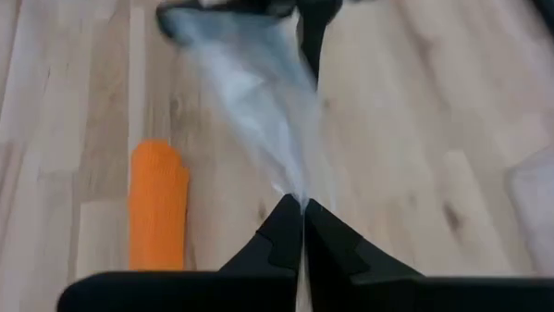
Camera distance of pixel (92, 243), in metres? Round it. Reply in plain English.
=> Pixel (92, 243) sits 0.27 m from the camera.
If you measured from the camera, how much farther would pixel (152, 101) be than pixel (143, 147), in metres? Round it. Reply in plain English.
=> Depth-wise, pixel (152, 101) exceeds pixel (143, 147) by 0.06 m.
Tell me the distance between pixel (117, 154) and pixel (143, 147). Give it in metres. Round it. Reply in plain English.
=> From pixel (117, 154) to pixel (143, 147) it is 0.06 m.
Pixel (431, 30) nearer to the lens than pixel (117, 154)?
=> no
